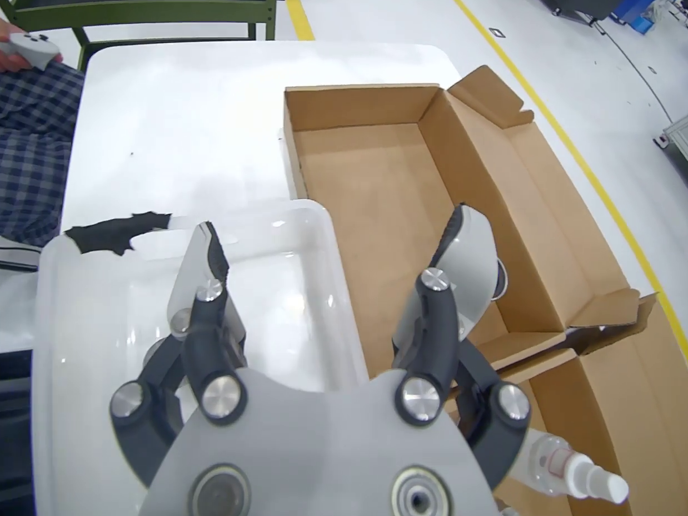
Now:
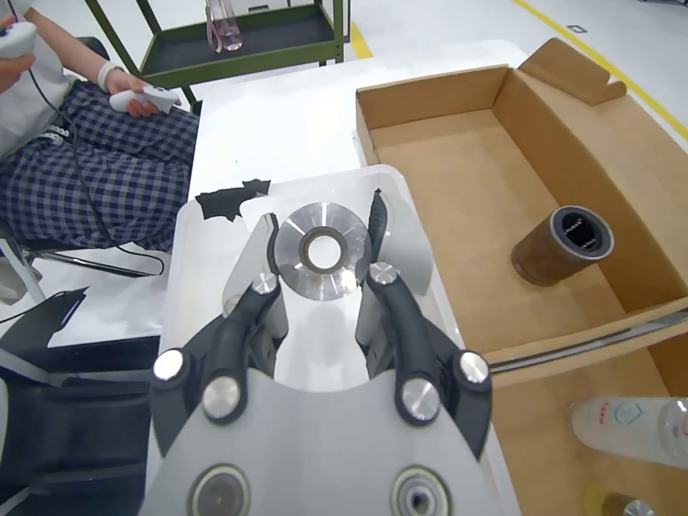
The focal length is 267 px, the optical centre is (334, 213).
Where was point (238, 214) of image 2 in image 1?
[128, 248]
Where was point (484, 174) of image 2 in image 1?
[405, 193]
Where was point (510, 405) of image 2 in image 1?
hidden
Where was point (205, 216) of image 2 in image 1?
[83, 250]
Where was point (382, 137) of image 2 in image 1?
[309, 142]
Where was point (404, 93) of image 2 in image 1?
[336, 99]
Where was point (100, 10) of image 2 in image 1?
out of view
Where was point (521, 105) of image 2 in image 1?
[444, 129]
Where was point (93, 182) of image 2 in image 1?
out of view
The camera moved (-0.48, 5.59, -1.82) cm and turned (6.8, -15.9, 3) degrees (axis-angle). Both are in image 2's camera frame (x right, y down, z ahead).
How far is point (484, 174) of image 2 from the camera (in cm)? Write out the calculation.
Same point in image 1: (405, 193)
Lens distortion: small
Corrected for the turn = (405, 193) rotated by (-6.8, 15.9, -3) degrees = (492, 218)
Parallax in y = 218 - 174 = 44 px
Pixels from centre = 218 - 213 = 5 px
Depth = (focal length * move down - pixels from centre * move ahead) / parallax = (267 * 5.59 - 5 * (-1.82)) / 44 = (1492.53 - (-9.1)) / 44 = 1501.63 / 44 = 34.1 cm
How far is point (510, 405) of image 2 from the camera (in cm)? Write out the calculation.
Same point in image 1: hidden, so can't triangulate
Estimated depth ≈ 21.0 cm
